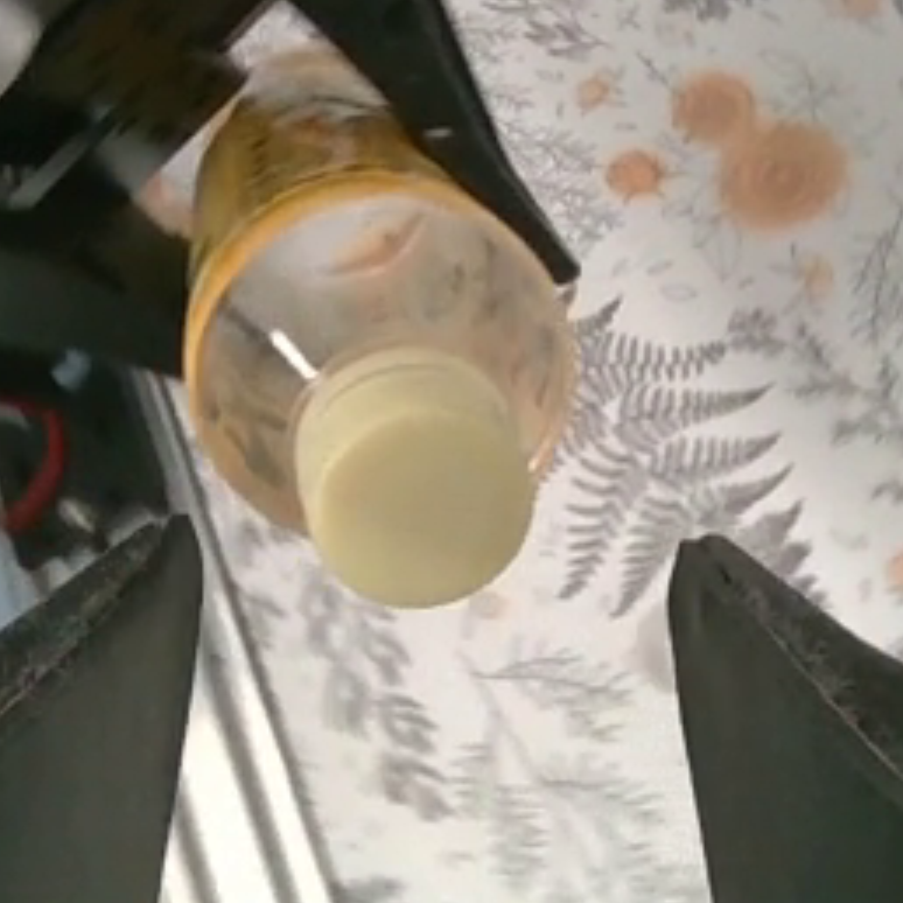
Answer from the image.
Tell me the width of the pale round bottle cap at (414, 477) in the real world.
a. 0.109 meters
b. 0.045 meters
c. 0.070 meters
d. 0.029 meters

d.

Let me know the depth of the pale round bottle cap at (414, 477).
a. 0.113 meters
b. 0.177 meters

b.

